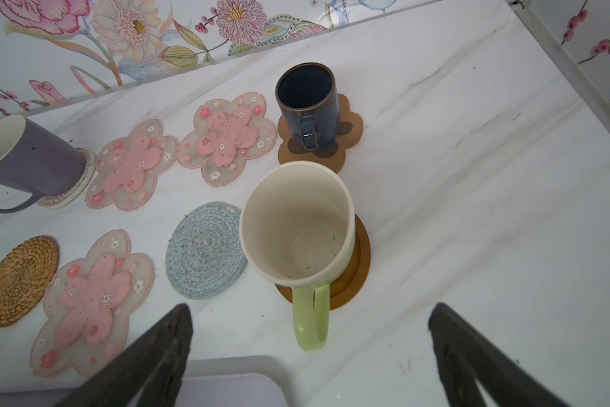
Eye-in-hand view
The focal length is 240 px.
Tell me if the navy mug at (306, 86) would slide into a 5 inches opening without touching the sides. Yes.
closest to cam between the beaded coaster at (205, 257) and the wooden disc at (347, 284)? wooden disc
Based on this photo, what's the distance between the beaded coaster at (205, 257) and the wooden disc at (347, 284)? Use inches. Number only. 6.5
